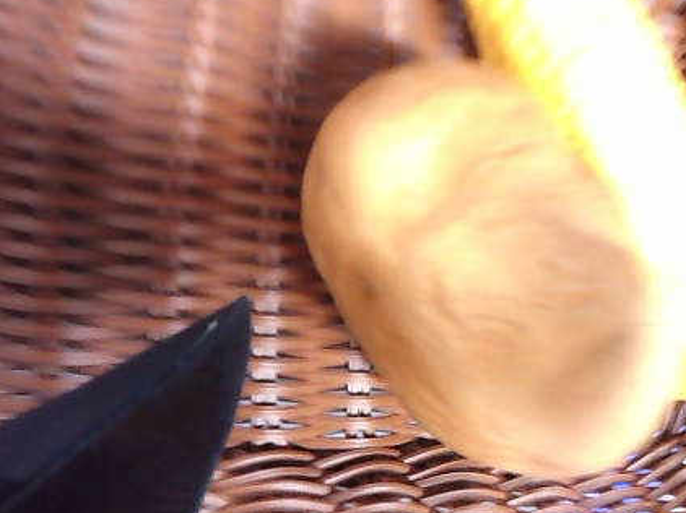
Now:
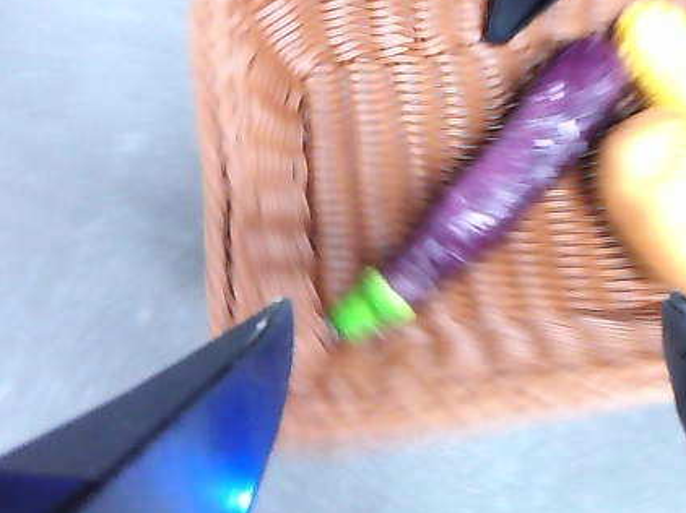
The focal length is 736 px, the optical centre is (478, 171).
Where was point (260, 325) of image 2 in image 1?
on the gripper
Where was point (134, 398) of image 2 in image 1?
on the gripper
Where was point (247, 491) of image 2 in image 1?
on the gripper
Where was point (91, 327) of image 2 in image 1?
out of view
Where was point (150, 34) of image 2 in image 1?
out of view
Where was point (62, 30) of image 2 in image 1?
out of view
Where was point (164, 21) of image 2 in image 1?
out of view
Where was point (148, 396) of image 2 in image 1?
on the gripper
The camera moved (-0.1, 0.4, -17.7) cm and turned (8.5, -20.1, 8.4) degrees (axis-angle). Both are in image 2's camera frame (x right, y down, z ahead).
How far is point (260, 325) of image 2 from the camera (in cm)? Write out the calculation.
Same point in image 1: it moves with the camera, so can't triangulate
Depth ≈ 9.9 cm
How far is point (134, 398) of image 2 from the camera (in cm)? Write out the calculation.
Same point in image 1: it moves with the camera, so can't triangulate
Depth ≈ 7.7 cm
